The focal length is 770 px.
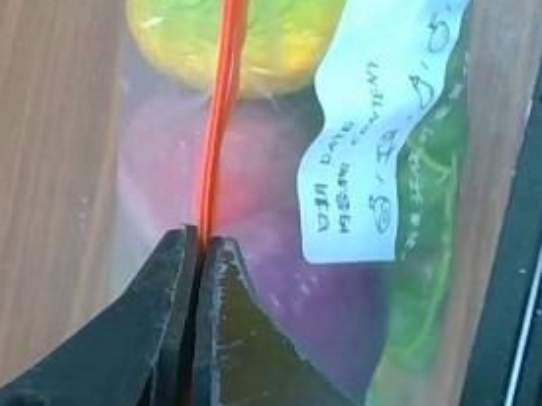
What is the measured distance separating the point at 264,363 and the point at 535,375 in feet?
1.26

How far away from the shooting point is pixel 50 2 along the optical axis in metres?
0.45

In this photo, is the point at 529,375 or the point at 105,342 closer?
the point at 105,342

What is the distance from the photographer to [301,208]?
7.08 inches

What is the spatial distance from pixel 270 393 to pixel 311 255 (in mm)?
103

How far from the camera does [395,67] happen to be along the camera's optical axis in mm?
191

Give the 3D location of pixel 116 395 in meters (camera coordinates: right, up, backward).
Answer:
(-0.015, -0.019, -0.076)

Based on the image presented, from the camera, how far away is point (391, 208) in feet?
0.65

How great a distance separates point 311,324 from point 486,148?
0.889 feet

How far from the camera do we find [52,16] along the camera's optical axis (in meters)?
0.45

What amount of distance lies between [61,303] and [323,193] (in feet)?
1.06

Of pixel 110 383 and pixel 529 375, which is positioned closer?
pixel 110 383

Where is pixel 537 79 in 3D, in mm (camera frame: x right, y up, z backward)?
(145, 68, -416)

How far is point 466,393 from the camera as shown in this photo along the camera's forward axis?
44.3cm

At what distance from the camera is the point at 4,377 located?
48.1 cm

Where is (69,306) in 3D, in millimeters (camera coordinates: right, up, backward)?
(-122, -62, -469)

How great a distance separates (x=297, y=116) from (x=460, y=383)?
0.30 m

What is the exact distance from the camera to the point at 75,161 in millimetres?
457

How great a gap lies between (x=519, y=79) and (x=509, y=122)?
0.02 meters

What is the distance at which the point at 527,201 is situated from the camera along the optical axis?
0.42 metres
